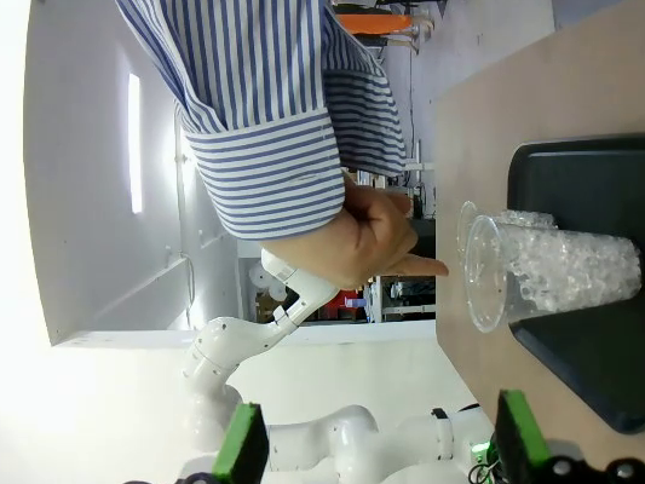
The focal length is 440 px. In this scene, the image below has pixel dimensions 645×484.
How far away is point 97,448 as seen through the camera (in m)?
1.335

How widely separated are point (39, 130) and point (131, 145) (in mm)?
1000

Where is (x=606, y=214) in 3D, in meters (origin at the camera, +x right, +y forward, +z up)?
(0.270, 0.361, 0.030)

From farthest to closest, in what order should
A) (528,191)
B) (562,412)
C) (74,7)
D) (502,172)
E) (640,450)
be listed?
1. (74,7)
2. (502,172)
3. (528,191)
4. (562,412)
5. (640,450)

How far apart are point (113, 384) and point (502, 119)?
55.76 inches

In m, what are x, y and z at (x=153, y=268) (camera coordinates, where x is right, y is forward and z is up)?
(-1.199, 2.965, -0.171)

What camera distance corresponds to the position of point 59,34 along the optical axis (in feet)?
5.940

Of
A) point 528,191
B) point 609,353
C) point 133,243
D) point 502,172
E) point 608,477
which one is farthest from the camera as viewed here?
point 133,243

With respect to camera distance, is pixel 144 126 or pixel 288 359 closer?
pixel 288 359

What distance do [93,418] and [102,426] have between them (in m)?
0.044

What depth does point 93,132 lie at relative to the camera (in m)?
2.223

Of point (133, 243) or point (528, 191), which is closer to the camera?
point (528, 191)

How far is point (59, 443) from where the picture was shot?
1.333 meters

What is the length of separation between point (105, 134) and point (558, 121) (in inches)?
99.36

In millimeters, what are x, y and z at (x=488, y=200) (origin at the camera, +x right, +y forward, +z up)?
(271, 689, 71)

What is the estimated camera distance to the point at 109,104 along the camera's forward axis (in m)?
2.409

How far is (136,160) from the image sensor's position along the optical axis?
2775 mm

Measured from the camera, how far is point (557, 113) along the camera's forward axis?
45.9cm

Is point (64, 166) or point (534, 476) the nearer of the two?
point (534, 476)

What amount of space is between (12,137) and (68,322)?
911 mm

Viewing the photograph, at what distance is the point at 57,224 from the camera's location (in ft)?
6.110

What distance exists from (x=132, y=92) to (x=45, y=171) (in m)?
1.179

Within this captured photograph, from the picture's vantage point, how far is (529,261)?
30.8 centimetres
